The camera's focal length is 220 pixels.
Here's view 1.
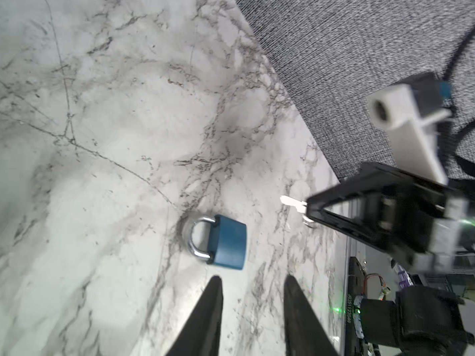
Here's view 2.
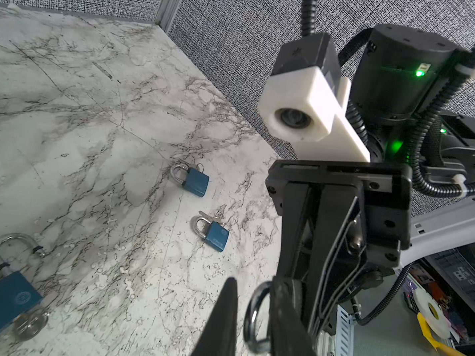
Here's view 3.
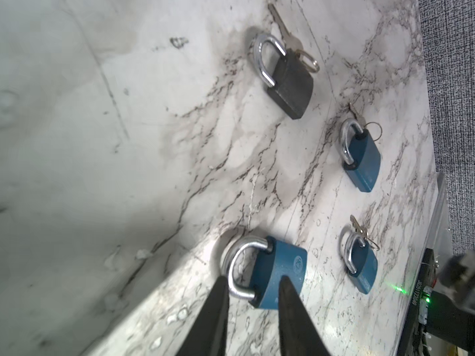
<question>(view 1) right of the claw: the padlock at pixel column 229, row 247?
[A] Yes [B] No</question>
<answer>B</answer>
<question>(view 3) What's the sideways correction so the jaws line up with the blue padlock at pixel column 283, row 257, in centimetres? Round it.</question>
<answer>2 cm to the right</answer>
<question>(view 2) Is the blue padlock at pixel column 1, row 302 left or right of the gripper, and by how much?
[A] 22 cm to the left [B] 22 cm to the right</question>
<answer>A</answer>
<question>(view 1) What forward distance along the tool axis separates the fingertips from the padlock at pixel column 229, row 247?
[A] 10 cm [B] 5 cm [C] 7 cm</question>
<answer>A</answer>
